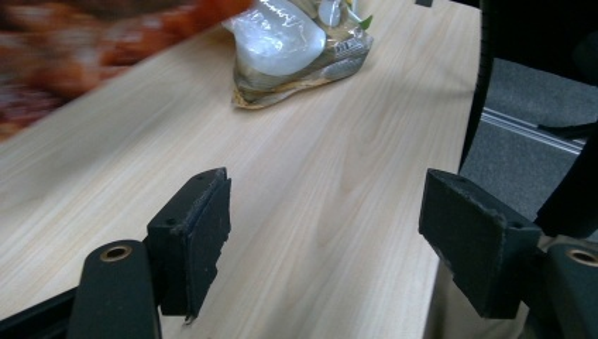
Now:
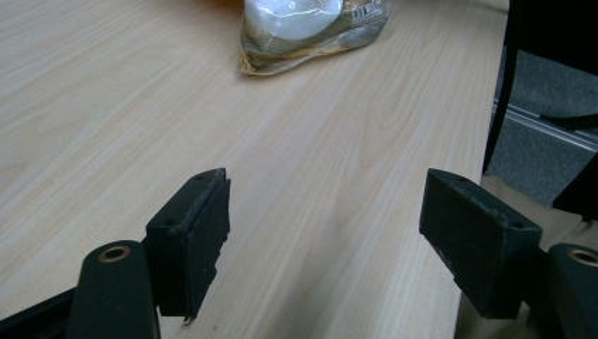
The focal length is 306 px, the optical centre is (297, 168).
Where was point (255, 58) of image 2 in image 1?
[247, 93]
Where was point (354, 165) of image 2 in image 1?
[336, 190]
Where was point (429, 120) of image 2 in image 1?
[406, 145]
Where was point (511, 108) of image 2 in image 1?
[508, 118]
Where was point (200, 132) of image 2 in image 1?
[198, 162]
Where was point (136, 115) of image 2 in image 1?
[140, 148]
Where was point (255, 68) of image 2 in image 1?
[248, 102]
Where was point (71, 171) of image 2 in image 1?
[83, 201]
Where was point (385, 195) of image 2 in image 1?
[363, 217]
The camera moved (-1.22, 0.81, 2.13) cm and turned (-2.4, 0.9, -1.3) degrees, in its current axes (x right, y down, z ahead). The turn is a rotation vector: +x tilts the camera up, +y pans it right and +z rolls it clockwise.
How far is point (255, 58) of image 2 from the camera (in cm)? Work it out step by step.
Match in image 1: (247, 93)
Lens distortion: small
Corrected for the turn = (247, 93) rotated by (2.4, -0.9, 1.3) degrees = (243, 78)
Parallax in y = 78 - 58 = 20 px
Pixels from centre = 78 - 168 = -90 px
Depth = (focal length · move down - pixels from centre · move ahead) / parallax = (306 · 0.81 - (-90) · 2.13) / 20 = (247.86 - (-191.7)) / 20 = 439.56 / 20 = 22.0 cm
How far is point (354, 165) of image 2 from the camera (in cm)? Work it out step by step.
Match in image 1: (336, 190)
Lens distortion: small
Corrected for the turn = (336, 190) rotated by (2.4, -0.9, 1.3) degrees = (331, 178)
Parallax in x = 331 - 354 = -23 px
Pixels from centre = 331 - 297 = 34 px
Depth = (focal length · move right - pixels from centre · move ahead) / parallax = (306 · (-1.22) - 34 · 2.13) / (-23) = (-373.32 - 72.42) / (-23) = -445.74 / (-23) = 19.4 cm
